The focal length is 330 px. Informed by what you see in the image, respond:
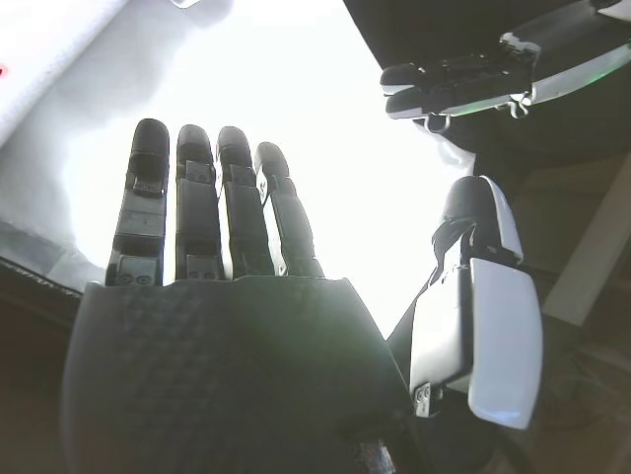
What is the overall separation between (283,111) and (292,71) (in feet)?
0.223

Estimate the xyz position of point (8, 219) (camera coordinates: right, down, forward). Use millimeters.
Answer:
(-438, -56, 437)

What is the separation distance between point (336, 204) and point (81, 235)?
441mm

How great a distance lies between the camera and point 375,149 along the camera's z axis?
0.684 meters

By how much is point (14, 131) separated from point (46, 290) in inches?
8.81

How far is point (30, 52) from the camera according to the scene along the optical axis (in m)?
0.307

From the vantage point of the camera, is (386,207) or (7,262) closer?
(7,262)

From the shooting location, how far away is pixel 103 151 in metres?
0.466

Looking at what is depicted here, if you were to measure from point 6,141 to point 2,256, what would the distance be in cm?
15.8

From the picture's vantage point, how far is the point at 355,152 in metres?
0.666

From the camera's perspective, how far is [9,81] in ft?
1.014

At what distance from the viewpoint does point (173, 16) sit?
0.466 m

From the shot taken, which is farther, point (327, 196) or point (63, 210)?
point (327, 196)

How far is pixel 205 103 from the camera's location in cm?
51.8

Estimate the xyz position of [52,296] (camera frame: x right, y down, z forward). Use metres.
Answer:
(-0.413, 0.054, 0.484)

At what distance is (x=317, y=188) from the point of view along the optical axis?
64.8 cm

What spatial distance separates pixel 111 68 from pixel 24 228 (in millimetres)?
255

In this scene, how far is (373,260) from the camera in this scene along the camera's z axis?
2.484 ft

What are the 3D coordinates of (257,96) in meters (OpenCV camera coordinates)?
(-0.115, -0.279, 0.554)

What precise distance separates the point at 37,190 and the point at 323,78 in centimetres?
48.5
